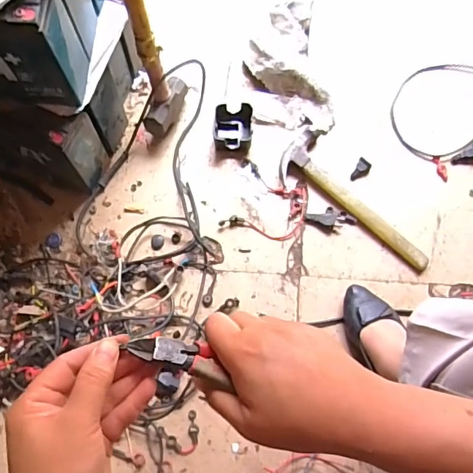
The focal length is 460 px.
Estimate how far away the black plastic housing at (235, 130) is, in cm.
85.4
